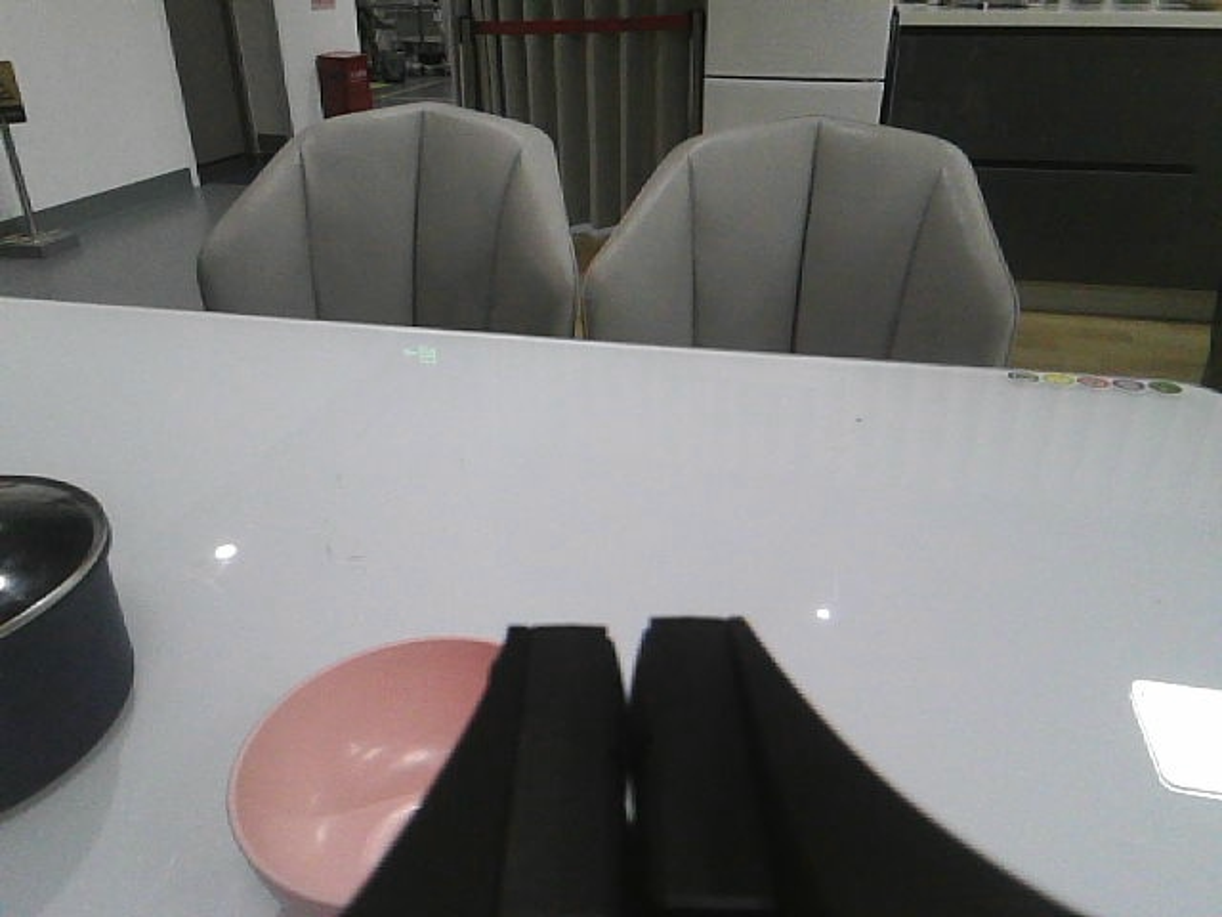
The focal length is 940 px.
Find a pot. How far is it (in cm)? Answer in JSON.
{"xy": [65, 648], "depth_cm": 40.3}
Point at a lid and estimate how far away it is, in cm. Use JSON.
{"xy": [52, 526], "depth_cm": 49.7}
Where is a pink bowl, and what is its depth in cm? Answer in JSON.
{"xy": [340, 763], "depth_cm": 40.0}
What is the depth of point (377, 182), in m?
1.22
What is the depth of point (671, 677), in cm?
10.0
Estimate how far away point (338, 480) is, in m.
0.67
